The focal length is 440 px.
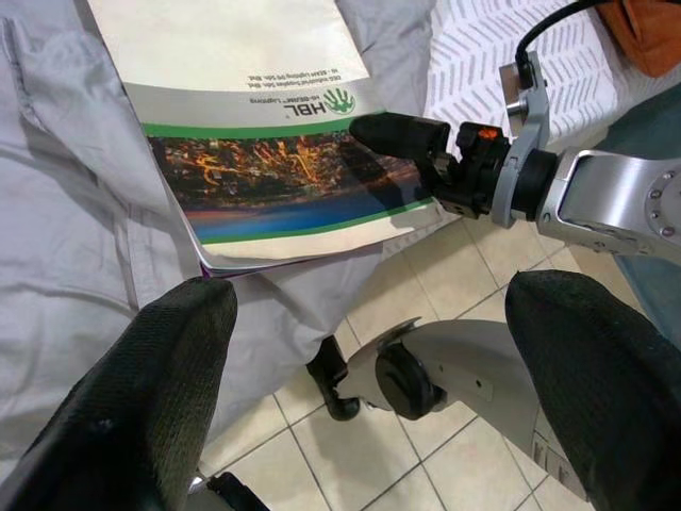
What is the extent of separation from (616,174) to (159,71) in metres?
0.267

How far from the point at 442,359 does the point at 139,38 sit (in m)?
0.348

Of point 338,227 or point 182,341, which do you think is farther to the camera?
point 338,227

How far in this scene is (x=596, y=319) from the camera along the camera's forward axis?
0.072 metres

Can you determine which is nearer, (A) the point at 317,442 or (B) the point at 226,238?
(B) the point at 226,238

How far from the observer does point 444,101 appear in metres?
0.417

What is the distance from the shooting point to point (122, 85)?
0.232m

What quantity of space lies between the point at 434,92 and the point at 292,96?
175 mm

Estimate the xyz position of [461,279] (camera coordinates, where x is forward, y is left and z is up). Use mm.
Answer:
(929, -252, -52)

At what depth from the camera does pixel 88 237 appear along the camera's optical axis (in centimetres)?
25.5

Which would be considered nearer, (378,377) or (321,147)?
(321,147)

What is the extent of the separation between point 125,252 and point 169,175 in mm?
65

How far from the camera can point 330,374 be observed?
2.582 ft

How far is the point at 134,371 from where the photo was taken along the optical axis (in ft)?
0.203

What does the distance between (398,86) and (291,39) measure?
90 millimetres

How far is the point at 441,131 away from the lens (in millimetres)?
275

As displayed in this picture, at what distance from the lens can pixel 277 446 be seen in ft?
2.438

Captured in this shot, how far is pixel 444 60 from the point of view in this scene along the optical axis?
42.9 centimetres

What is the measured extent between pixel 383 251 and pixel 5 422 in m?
0.252

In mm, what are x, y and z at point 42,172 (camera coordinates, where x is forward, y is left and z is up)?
(254, 180, 49)

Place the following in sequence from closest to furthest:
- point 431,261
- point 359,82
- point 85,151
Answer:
point 85,151 → point 359,82 → point 431,261

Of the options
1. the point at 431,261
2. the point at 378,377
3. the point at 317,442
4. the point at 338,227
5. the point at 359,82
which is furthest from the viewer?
the point at 431,261

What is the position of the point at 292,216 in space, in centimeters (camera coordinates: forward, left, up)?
(25.7, 3.1, 2.3)
